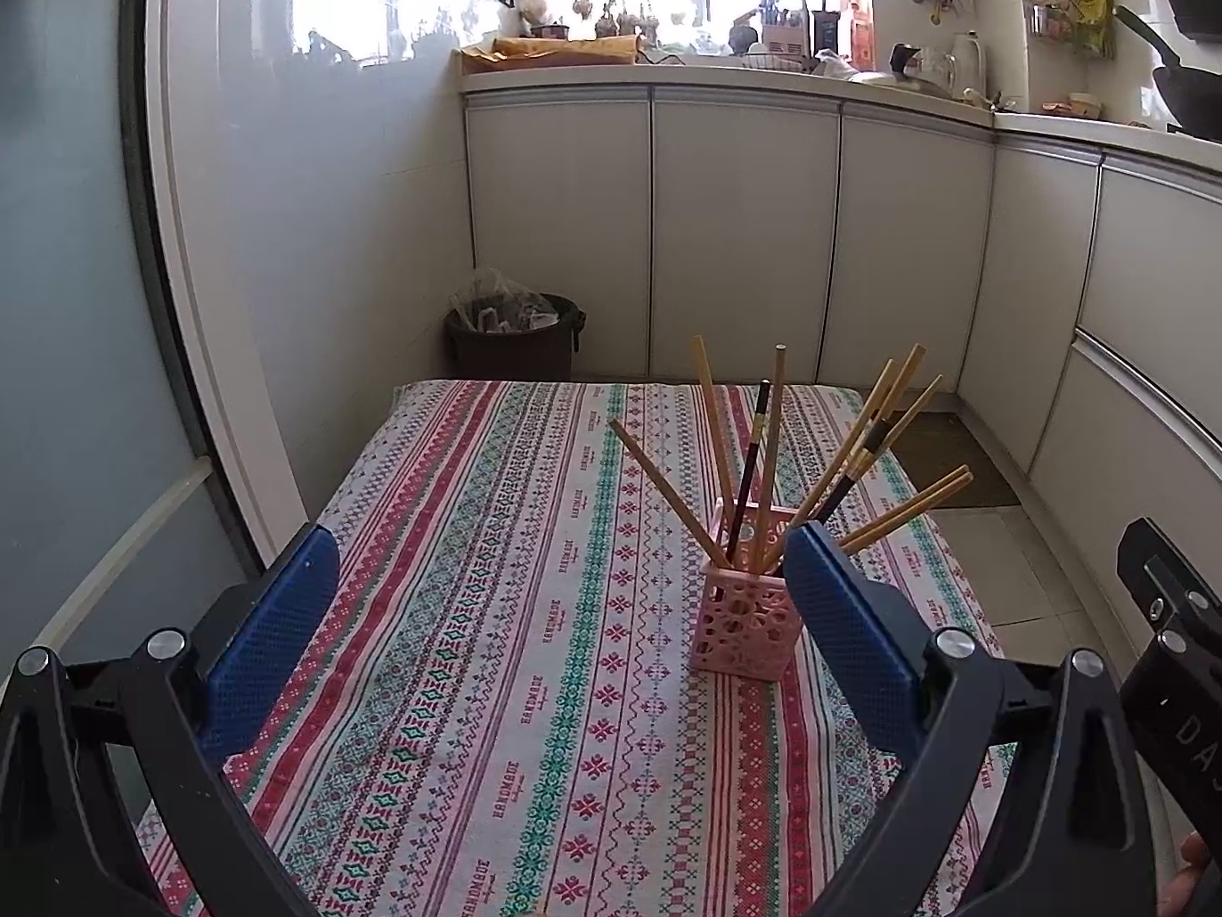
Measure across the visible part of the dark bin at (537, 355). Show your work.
Real size ≈ 25.8 cm
Edge pixels: (446, 337), (577, 337)
Size in pixels = 577 − 446 = 131 px
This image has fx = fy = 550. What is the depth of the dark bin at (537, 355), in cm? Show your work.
Depth = focal length × real size ÷ size in pixels = 550 × 25.8 ÷ 131 = 108.3 cm
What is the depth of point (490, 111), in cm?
107.1
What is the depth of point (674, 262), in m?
1.148
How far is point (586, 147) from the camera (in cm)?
107.4
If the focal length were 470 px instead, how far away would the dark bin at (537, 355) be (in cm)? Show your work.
Depth = focal length × real size ÷ size in pixels = 470 × 25.8 ÷ 131 = 92.6 cm
